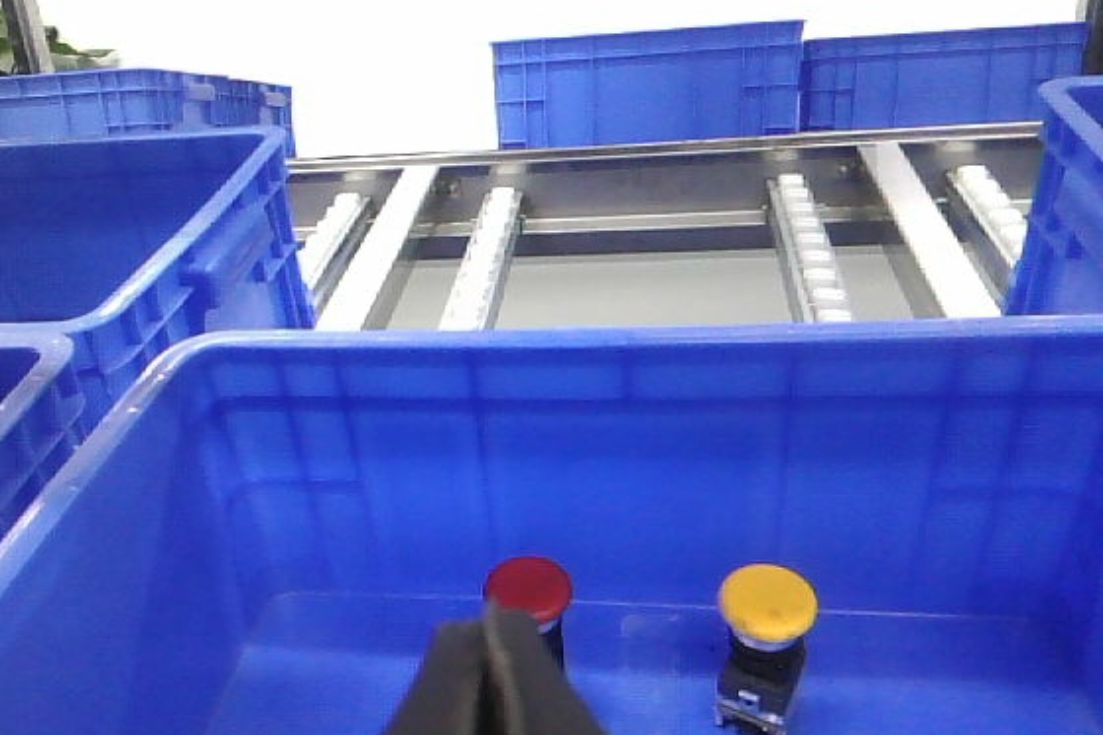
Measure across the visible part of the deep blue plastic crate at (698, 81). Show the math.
Real span ≈ 42.3 cm
Edges: (498, 95), (798, 76)
Span in pixels = √((798 − 498)² + (95 − 76)²) = 301 px
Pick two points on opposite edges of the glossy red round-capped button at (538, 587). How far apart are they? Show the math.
Real span ≈ 3.7 cm
Edges: (494, 568), (570, 602)
Span in pixels = √((570 − 494)² + (602 − 568)²) = 83 px
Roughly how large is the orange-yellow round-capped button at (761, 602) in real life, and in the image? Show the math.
Real span ≈ 3.8 cm
Edges: (719, 602), (816, 602)
Span in pixels = 816 − 719 = 97 px
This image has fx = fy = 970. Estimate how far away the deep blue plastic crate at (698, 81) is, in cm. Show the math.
Distance = focal length × real span / span in pixels = 970 × 42.3 / 301 = 136.3 cm
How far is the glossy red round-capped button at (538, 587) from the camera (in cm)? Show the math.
Distance = focal length × real span / span in pixels = 970 × 3.7 / 83 = 43.2 cm
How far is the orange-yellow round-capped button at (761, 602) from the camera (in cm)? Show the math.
Distance = focal length × real span / span in pixels = 970 × 3.8 / 97 = 38.0 cm
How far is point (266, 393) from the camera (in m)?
0.465
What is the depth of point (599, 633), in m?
0.495
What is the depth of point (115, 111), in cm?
150.7
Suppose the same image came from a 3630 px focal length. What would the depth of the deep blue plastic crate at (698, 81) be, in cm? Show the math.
Distance = focal length × real span / span in pixels = 3630 × 42.3 / 301 = 510.1 cm
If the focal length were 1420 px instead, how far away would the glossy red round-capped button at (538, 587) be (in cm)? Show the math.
Distance = focal length × real span / span in pixels = 1420 × 3.7 / 83 = 63.3 cm
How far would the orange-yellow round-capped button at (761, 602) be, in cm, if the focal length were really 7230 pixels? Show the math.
Distance = focal length × real span / span in pixels = 7230 × 3.8 / 97 = 283.2 cm
